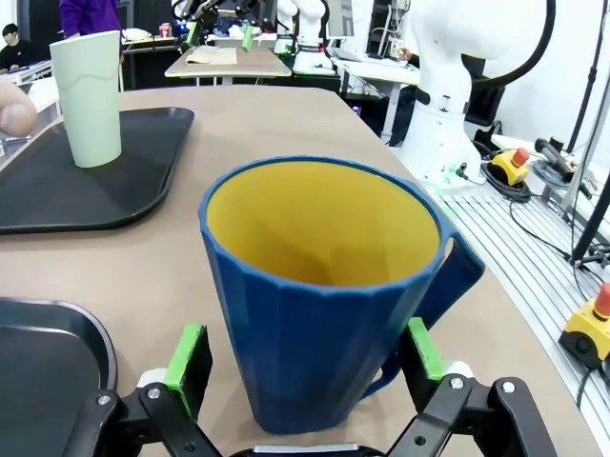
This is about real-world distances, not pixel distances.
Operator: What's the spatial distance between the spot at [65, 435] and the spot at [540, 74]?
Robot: 324.4 centimeters
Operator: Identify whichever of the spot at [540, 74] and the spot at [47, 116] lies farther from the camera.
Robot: the spot at [540, 74]
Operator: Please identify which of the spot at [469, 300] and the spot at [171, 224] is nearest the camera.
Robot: the spot at [469, 300]
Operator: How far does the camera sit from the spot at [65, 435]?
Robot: 12.5 centimeters
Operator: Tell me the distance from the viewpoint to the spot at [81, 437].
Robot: 6.6 centimeters
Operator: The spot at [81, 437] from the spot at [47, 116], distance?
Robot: 103.0 centimeters
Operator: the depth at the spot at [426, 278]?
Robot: 8.7 centimeters
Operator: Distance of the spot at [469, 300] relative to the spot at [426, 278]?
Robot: 18.9 centimeters
